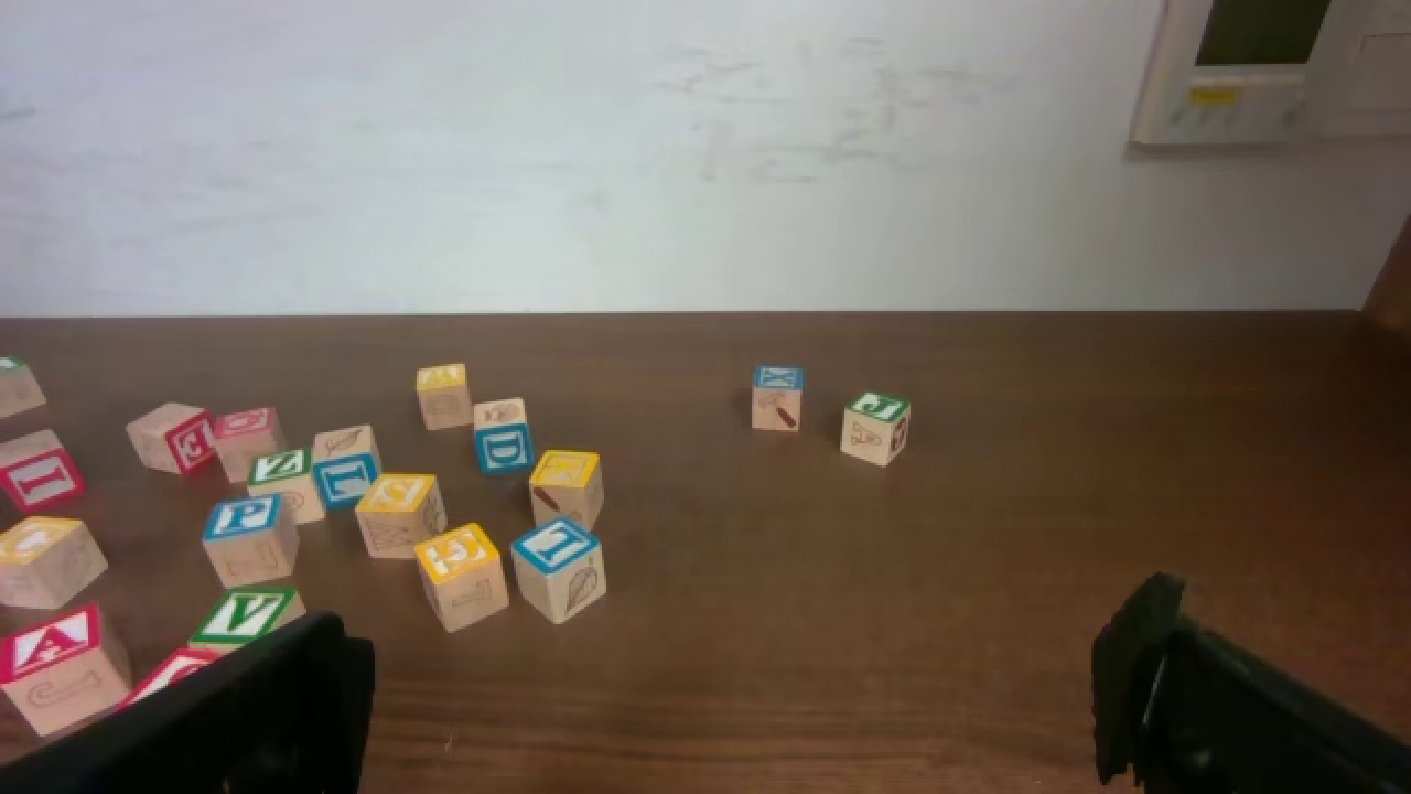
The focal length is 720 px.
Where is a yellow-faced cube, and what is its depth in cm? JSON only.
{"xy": [464, 565], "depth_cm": 31.3}
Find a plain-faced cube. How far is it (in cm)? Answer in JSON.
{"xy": [561, 572], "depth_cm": 31.2}
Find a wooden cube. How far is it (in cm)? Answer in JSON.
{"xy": [67, 682], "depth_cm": 27.5}
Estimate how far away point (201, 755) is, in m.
0.064
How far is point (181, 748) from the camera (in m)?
0.062
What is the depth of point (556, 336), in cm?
59.5
